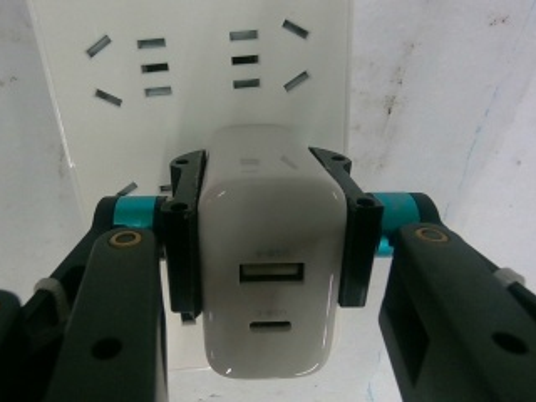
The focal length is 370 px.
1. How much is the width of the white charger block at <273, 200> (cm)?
3.2 centimetres
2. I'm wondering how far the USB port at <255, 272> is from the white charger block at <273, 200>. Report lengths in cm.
1.8 centimetres
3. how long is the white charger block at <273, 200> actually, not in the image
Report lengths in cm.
7.0 centimetres
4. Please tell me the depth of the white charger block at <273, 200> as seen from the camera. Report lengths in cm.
7.9 centimetres
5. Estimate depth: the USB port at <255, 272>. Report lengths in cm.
8.5 centimetres
